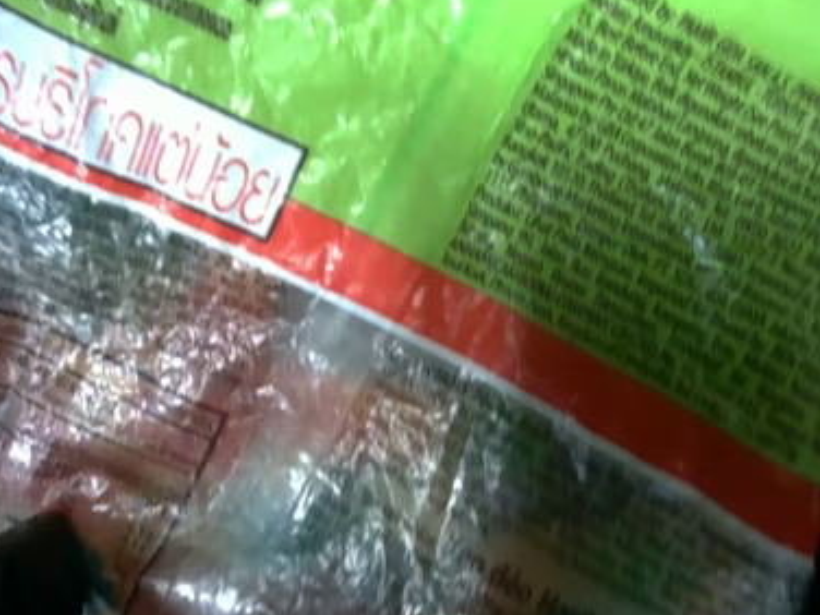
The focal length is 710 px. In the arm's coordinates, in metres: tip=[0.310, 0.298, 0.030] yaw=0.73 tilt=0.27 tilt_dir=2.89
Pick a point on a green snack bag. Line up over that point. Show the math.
Green snack bag: pixel (469, 240)
Going straight down, the gripper lands at: (432, 548)
Offset right in the image ~ 0.005 m
Offset up in the image ~ 0.043 m
Image right, in the arm's axes = (cos(yaw), sin(yaw)) = (cos(0.73), sin(0.73)) = (0.745, 0.667)
Image up, in the arm's axes = (-sin(yaw), cos(yaw)) = (-0.667, 0.745)
Move = offset right * image right + offset up * image up = 0.005 * (0.745, 0.667) + 0.043 * (-0.667, 0.745) = (-0.025, 0.035) m
Goal = tip + move = (0.310, 0.298) + (-0.025, 0.035) = (0.285, 0.333) m
Length of the move = sqrt((-0.025)**2 + 0.035**2) = 0.043 m
Lined up before moving (within 0.02 m)? 0.043 >= 0.02, so no
